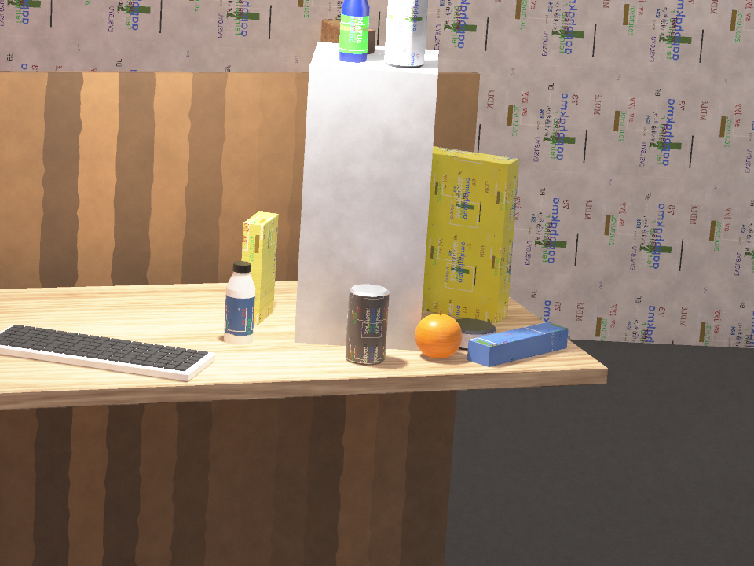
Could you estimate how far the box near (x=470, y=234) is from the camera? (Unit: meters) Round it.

The estimated depth of the box near (x=470, y=234) from the camera is 4.3 m.

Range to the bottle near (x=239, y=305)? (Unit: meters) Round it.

The bottle near (x=239, y=305) sits 4.1 m from the camera.

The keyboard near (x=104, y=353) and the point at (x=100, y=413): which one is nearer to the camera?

In the comparison between the keyboard near (x=104, y=353) and the point at (x=100, y=413), the closer to the camera is the keyboard near (x=104, y=353).

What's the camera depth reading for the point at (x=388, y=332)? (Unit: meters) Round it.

The distance between the lens and the point at (x=388, y=332) is 4.1 m.

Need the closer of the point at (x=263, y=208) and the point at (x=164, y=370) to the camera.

Between the point at (x=263, y=208) and the point at (x=164, y=370), the one closer to the camera is the point at (x=164, y=370).

